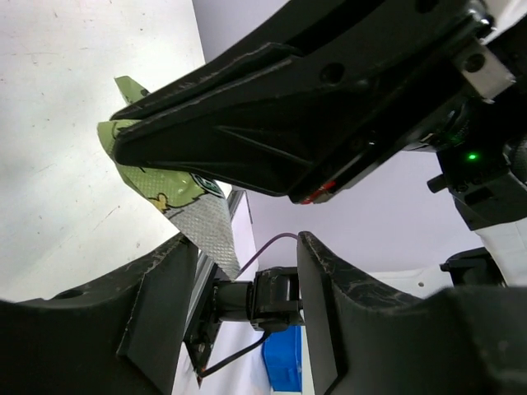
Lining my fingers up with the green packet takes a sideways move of 21mm to the left.
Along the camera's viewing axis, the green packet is 127mm out.
